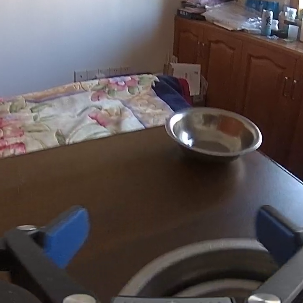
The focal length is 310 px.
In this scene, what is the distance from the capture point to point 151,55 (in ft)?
7.411

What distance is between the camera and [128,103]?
1269 mm

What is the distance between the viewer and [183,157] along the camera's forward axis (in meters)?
0.432

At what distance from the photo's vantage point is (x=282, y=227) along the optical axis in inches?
4.08

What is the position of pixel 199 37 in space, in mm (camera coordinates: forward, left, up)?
(1961, -314, 755)

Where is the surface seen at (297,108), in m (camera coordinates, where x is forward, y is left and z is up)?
(1.350, -0.684, 0.197)

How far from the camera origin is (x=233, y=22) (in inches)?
65.19

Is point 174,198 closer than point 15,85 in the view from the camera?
Yes

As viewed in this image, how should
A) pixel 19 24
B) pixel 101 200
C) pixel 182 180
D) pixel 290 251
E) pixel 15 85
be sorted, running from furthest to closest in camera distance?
pixel 15 85, pixel 19 24, pixel 182 180, pixel 101 200, pixel 290 251

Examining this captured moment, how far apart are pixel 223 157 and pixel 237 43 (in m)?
1.440

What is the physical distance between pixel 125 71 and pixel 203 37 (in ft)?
2.084

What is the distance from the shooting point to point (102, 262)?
0.276 meters

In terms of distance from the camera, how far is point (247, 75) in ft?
5.339

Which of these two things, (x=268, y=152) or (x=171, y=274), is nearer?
(x=171, y=274)

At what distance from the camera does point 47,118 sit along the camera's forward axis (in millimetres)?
1141

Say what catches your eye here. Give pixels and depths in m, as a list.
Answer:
- nested metal bowls (204, 271): 0.220 m
- dark wooden bench (87, 183): 0.376 m

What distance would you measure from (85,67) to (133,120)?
1.132m

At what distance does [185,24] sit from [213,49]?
366mm
